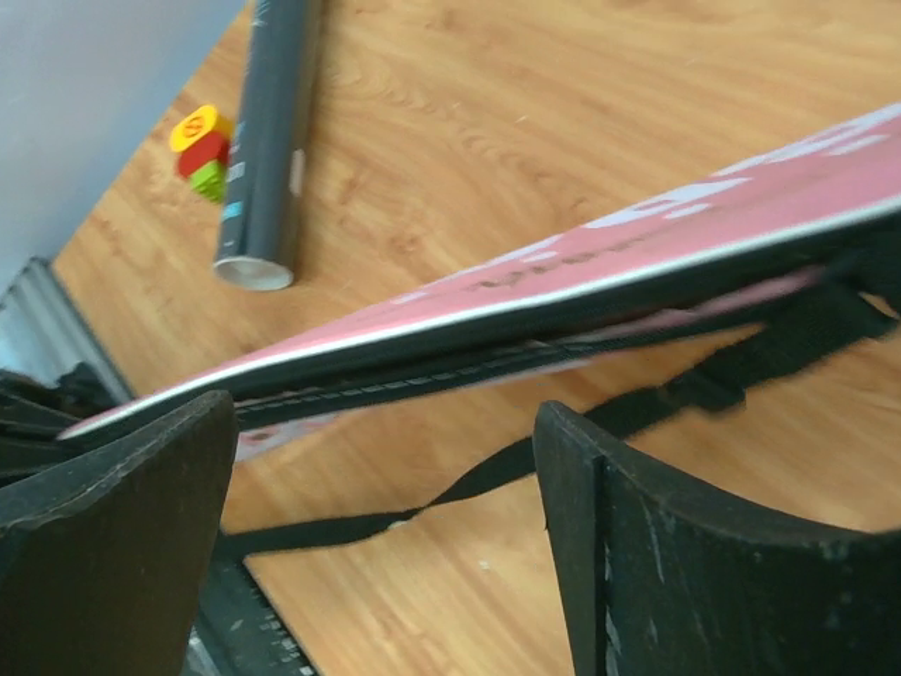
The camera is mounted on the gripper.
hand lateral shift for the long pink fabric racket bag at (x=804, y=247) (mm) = 137 right
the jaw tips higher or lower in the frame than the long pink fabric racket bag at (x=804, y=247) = lower
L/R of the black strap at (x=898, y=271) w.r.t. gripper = right
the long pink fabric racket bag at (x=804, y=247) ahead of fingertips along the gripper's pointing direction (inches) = 2.7
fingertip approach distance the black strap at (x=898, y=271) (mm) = 61
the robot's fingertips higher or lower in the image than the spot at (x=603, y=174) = lower
